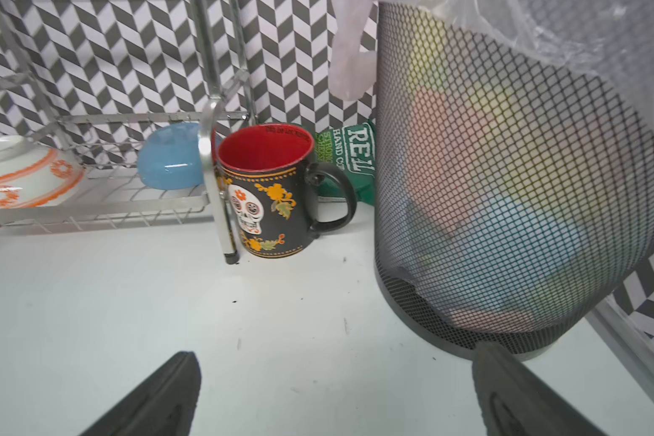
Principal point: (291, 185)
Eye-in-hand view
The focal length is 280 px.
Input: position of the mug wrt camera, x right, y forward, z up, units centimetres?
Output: (-2.1, 27.9, -1.9)
